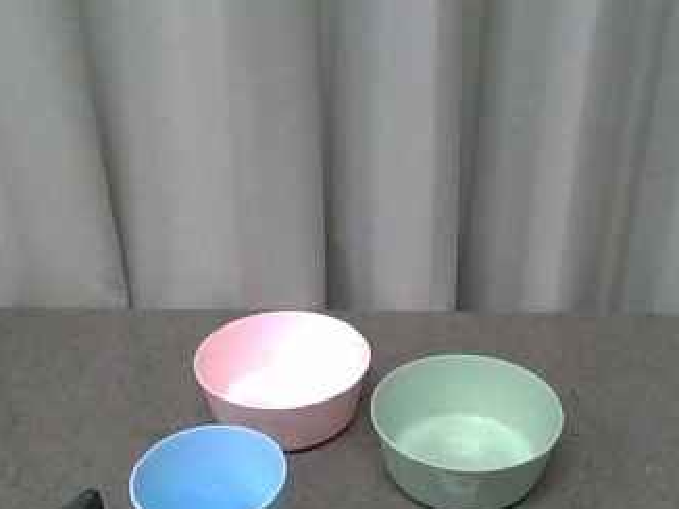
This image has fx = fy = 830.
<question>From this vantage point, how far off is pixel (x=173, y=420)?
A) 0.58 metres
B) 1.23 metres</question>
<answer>A</answer>
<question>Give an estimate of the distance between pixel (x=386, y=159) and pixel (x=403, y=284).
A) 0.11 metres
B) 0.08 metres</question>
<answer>A</answer>
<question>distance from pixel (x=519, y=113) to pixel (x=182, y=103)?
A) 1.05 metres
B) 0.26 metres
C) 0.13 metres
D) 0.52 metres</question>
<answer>B</answer>
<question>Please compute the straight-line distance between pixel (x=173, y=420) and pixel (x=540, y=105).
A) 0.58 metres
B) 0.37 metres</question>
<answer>B</answer>
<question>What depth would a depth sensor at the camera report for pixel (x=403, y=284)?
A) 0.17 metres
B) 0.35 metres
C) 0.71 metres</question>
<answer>C</answer>
